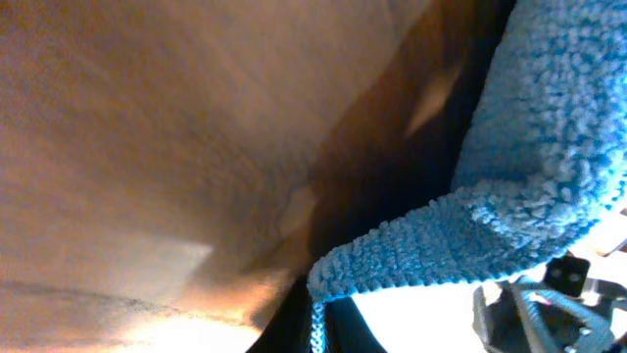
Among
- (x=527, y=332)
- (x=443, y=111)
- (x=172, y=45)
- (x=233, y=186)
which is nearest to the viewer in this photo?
(x=172, y=45)

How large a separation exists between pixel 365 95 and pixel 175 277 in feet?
0.192

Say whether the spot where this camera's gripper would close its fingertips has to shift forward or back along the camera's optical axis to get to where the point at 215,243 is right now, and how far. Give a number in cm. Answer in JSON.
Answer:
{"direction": "back", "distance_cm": 2.4}

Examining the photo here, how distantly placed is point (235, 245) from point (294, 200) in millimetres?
18

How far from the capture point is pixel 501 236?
0.076 meters

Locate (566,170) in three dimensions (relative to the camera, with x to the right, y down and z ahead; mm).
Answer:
(54, -2, 67)

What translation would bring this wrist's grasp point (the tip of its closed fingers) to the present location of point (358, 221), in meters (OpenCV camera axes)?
(0.015, -0.020, 0.009)

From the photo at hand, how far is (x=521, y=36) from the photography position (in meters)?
0.072

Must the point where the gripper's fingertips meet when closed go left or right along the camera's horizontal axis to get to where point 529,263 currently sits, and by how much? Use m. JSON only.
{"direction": "right", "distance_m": 0.051}

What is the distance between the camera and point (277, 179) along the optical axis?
0.228 ft

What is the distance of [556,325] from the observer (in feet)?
0.876

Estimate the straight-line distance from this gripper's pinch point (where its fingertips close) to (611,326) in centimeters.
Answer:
30.1

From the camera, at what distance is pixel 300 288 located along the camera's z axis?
0.268 feet

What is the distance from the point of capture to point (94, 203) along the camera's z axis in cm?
4.9

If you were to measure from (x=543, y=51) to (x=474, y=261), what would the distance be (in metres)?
0.050

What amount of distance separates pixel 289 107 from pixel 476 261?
0.058 meters

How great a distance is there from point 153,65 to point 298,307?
0.056 meters

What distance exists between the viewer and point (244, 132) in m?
0.057

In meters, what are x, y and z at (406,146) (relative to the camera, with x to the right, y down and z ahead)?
(0.026, -0.009, 0.091)

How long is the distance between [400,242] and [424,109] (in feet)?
0.117

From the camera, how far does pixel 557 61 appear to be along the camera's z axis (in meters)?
0.067

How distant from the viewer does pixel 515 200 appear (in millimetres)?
72

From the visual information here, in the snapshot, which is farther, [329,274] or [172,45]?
[329,274]

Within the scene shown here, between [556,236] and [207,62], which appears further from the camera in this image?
[556,236]

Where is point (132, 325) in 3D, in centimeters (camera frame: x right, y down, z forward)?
(-4.3, 3.5, 7.4)

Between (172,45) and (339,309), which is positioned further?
(339,309)

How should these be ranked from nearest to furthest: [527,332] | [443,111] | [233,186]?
[233,186] < [443,111] < [527,332]
